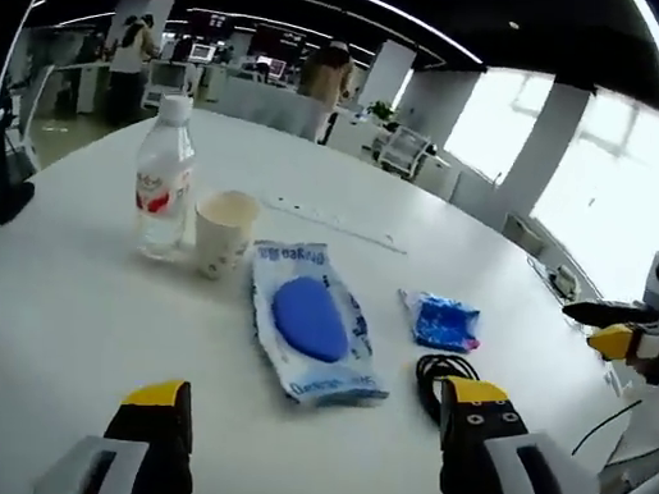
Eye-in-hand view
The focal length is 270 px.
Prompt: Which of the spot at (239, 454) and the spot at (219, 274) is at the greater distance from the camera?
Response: The spot at (219, 274).

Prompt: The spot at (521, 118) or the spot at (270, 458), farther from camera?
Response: The spot at (521, 118).

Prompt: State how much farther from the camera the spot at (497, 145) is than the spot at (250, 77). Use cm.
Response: Roughly 65 centimetres.

